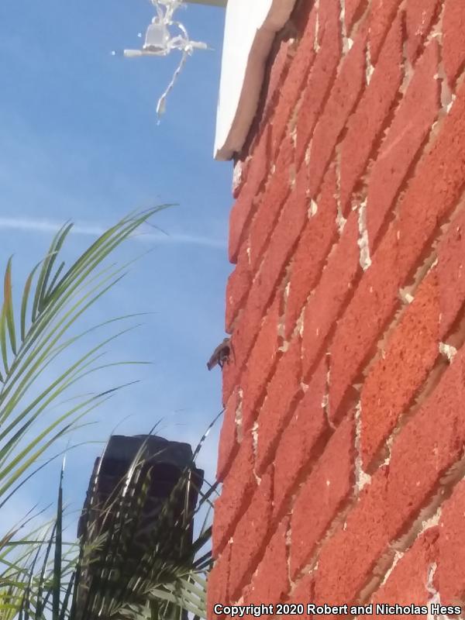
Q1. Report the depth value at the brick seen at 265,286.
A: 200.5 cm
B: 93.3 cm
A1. B

